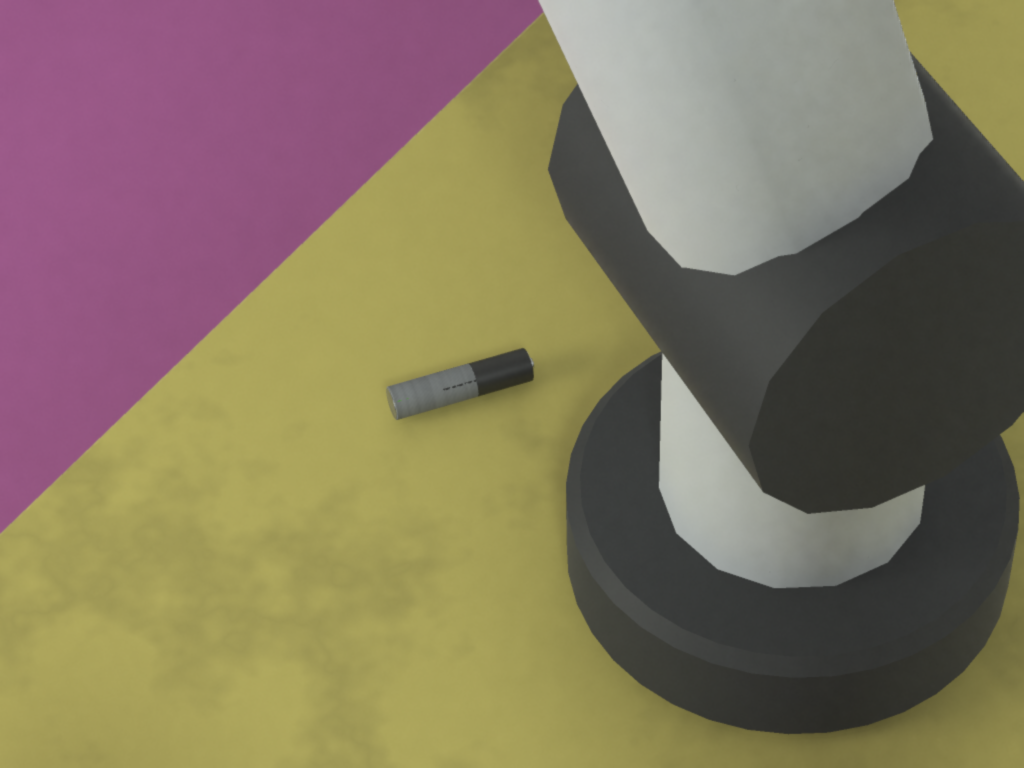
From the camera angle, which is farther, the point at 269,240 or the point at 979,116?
the point at 269,240

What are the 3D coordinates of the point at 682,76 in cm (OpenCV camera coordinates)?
(3.7, -6.6, 63.2)

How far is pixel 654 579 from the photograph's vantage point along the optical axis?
0.801m

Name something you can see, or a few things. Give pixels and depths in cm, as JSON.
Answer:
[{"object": "battery", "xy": [460, 383], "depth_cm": 88.1}]

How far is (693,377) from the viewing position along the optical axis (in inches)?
28.46

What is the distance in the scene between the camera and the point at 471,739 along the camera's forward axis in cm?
81.0

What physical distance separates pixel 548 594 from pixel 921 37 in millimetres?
263

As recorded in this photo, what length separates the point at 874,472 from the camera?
28.96 inches

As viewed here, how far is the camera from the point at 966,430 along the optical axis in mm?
742

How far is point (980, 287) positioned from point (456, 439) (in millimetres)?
224

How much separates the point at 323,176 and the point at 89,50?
21.7 centimetres

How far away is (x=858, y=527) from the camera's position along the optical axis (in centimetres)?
78.2

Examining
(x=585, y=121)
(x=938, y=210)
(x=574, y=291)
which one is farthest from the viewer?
(x=574, y=291)

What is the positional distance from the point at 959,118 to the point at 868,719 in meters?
0.176

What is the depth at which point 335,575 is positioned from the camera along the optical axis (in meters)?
0.848

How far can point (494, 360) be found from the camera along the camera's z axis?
34.86 inches

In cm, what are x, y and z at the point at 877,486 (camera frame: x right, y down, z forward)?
(9.2, 2.6, 74.1)
